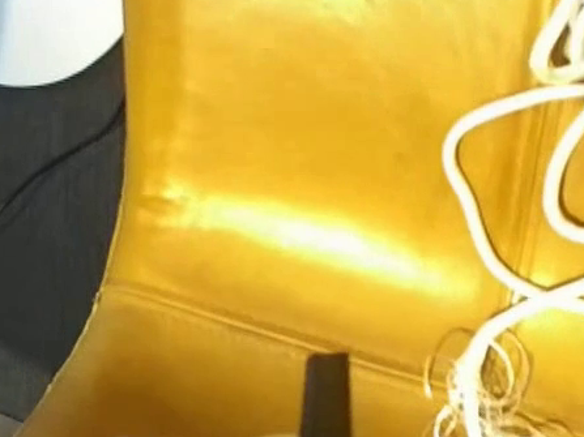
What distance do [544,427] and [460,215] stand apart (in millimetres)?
110

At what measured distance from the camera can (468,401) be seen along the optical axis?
18.18 inches

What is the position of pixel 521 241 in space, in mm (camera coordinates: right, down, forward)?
(107, 11, 442)

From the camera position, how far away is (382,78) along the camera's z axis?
45.2 centimetres

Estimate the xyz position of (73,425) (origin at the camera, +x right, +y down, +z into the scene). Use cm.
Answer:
(-10.4, 9.9, 45.7)

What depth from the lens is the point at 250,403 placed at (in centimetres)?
47.2

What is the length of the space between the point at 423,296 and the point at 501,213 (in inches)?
2.31

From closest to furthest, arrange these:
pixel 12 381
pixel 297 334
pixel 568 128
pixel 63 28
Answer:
pixel 568 128 < pixel 297 334 < pixel 63 28 < pixel 12 381

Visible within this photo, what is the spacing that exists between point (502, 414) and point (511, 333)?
0.040 m

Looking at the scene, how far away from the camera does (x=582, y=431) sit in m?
0.439

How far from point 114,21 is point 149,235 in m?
0.918

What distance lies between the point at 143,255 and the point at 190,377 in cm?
7.4

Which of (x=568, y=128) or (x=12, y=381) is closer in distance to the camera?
(x=568, y=128)

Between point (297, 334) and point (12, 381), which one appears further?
point (12, 381)

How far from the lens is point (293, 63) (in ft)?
1.535

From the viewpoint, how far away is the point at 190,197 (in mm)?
507

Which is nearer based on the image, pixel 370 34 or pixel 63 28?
pixel 370 34

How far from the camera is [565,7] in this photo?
0.398 meters

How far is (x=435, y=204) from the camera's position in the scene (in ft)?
1.504

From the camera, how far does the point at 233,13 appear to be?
472 millimetres

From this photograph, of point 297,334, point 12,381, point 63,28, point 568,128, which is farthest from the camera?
point 12,381

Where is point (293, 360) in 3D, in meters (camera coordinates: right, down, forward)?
(0.001, 0.073, 0.487)

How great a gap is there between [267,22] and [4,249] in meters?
1.250
